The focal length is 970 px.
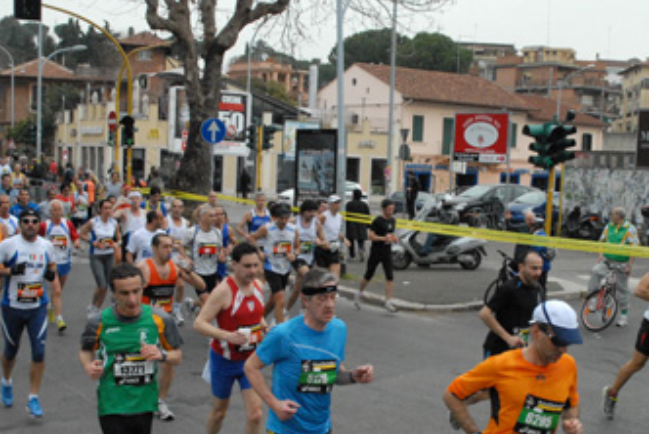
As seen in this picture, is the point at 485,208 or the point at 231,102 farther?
the point at 485,208

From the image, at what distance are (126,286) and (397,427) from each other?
3.86 m

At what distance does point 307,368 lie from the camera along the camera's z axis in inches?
215

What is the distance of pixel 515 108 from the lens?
67.7 metres

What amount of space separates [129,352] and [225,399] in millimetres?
1611

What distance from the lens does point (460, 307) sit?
16.1 metres

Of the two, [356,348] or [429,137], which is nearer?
[356,348]

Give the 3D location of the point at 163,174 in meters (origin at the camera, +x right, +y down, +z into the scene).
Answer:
(-6.55, -1.69, 40.58)

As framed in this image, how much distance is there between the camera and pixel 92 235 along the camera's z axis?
13.6 metres

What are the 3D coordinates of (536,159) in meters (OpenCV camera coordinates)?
(3.71, -1.02, 16.83)

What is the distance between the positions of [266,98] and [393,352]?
4483 cm

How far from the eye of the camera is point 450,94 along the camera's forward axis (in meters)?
65.1

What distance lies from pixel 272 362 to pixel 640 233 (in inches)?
1083

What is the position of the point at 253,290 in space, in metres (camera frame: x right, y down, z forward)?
(-0.52, 0.54, 7.18)

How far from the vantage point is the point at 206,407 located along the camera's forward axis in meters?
9.53

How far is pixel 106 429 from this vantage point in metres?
5.70

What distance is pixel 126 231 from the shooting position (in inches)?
547

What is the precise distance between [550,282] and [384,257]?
5.37 meters

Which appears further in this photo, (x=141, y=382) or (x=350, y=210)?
(x=350, y=210)

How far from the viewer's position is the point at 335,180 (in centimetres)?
2172

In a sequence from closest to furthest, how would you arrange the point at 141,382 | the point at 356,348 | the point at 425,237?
the point at 141,382 → the point at 356,348 → the point at 425,237

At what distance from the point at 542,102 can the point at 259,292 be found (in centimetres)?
7483

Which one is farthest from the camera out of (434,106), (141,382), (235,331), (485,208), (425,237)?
(434,106)
